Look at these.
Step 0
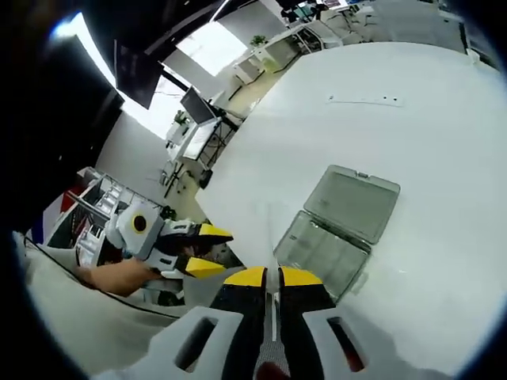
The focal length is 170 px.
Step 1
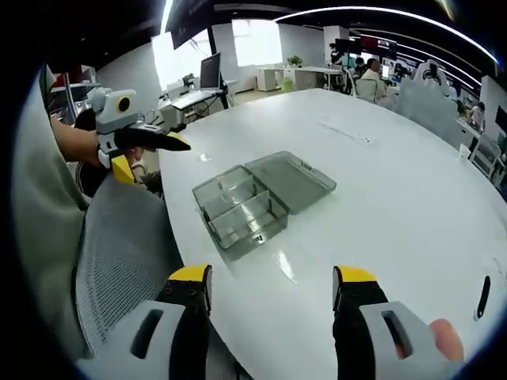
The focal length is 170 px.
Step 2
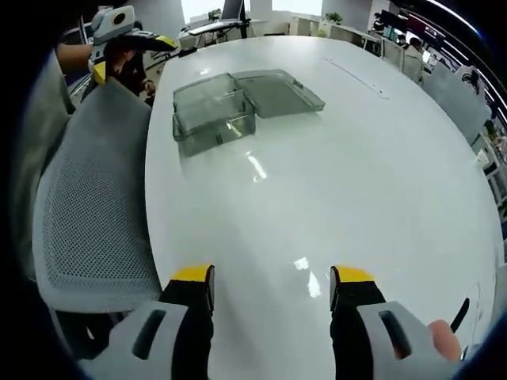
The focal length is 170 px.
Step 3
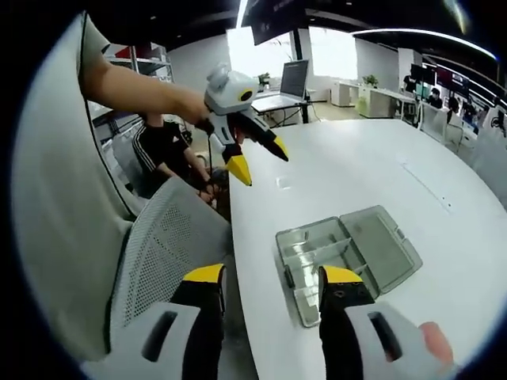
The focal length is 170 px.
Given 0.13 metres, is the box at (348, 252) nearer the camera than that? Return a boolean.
False
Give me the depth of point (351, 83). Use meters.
The camera is 3.71 metres from point (351, 83).
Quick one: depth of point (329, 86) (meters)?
3.88 metres, roughly.
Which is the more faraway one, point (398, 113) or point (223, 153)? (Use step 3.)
Point (398, 113) is deeper.
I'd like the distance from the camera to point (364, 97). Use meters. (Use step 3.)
3.06 metres.
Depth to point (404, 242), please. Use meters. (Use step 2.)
Maybe 0.16 metres.
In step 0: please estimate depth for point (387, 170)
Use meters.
That's 0.28 metres.
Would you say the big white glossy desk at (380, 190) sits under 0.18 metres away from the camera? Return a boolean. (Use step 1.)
False
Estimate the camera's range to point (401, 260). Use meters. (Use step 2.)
Looks like 0.15 metres.
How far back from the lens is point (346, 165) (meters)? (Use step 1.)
Its depth is about 0.39 metres.
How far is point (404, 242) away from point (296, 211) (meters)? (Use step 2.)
That's roughly 0.16 metres.
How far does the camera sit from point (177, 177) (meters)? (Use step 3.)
Around 0.27 metres.
